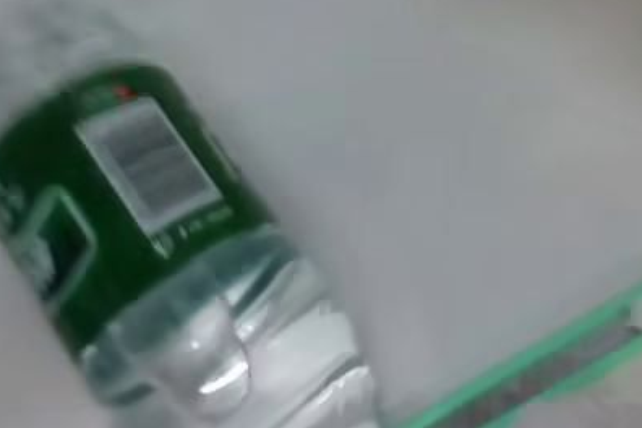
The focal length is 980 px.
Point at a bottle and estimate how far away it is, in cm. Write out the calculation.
Pixel: (206, 333)
Edge pixels: (51, 320), (255, 196)
Size in the image = √((255 − 51)² + (320 − 196)²) = 239 px
True size ≈ 5.2 cm
Distance from the camera = focal length × true size / size in the image = 980 × 5.2 / 239 = 21.3 cm
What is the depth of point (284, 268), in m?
0.22
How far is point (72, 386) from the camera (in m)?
0.26
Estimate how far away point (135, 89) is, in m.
0.23
